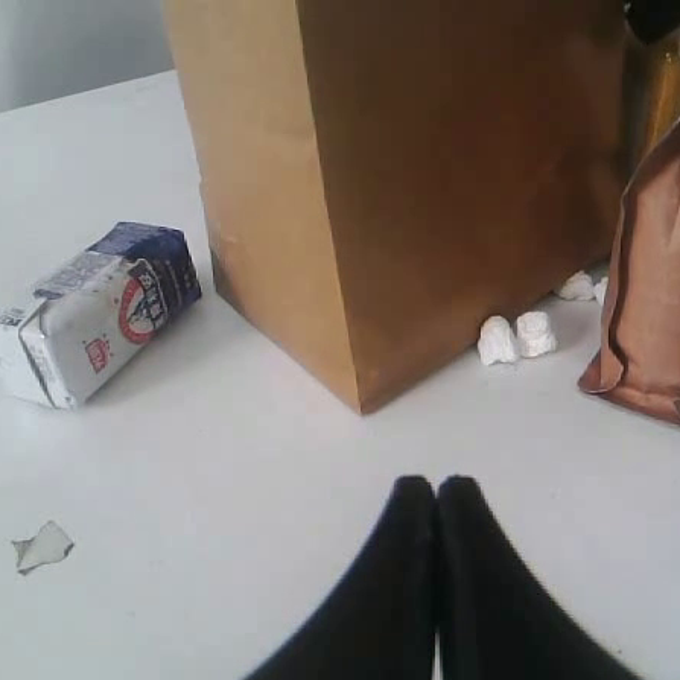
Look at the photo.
the small white-blue carton span across: 56 mm
the small white-blue carton actual length: 109 mm
